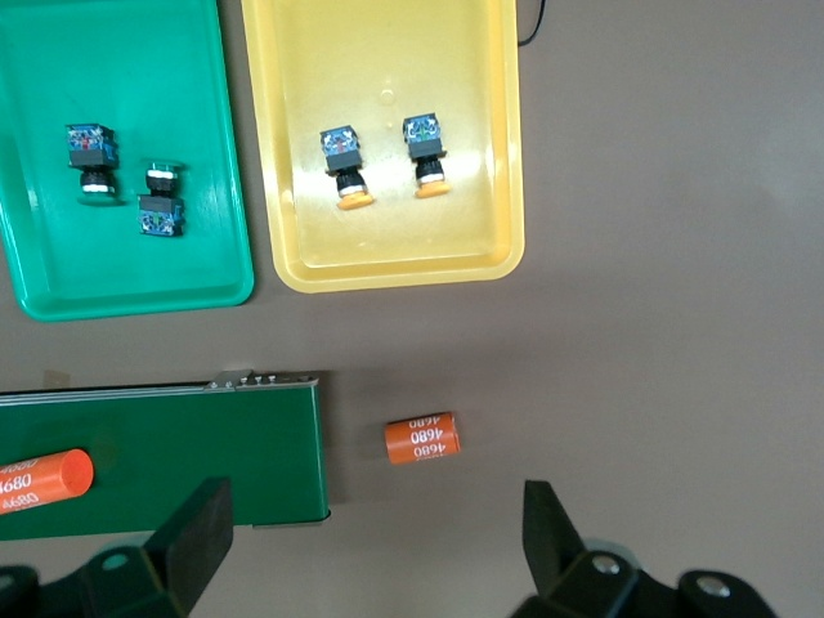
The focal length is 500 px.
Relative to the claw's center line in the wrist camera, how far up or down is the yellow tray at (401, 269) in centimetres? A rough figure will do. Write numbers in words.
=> up: six centimetres
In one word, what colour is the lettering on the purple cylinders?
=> White, though the cylinders are orange.
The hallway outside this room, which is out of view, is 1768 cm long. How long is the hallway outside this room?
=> 1768 cm
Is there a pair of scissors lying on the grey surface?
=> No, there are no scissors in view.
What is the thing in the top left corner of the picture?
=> It is a shallow green tray with small parts in it.
